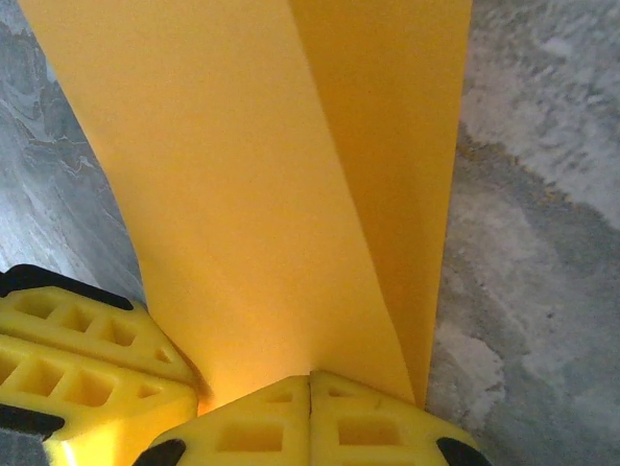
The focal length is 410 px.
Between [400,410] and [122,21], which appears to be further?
[122,21]

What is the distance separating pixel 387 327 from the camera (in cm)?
7.5

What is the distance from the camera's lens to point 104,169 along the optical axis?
130 mm

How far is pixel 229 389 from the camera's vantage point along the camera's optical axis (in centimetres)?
11.7

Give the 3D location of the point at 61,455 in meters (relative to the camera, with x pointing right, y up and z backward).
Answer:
(-0.057, -0.051, -0.091)

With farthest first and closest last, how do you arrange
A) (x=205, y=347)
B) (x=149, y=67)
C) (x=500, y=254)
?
(x=205, y=347) → (x=149, y=67) → (x=500, y=254)

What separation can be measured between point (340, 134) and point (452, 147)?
19 millimetres

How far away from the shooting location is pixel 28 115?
0.18m

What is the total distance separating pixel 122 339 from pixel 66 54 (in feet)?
0.30

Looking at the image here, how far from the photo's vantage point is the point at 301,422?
0.07m

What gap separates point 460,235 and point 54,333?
11.1cm

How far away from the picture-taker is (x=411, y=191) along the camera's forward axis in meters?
0.07

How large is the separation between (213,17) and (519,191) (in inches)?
2.51

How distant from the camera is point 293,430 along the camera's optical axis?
66mm

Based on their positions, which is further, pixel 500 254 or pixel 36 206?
pixel 36 206

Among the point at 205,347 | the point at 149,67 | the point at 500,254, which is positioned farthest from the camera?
the point at 205,347

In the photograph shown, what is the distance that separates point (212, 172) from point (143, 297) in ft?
0.23

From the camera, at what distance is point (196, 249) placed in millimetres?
108

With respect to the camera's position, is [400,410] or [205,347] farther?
[205,347]

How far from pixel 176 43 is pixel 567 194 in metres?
0.08

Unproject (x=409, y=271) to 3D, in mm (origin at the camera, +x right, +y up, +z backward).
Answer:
(17, -7, -70)

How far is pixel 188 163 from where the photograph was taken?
3.88 inches

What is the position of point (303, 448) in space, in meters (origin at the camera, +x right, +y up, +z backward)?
(-0.001, -0.032, -0.061)
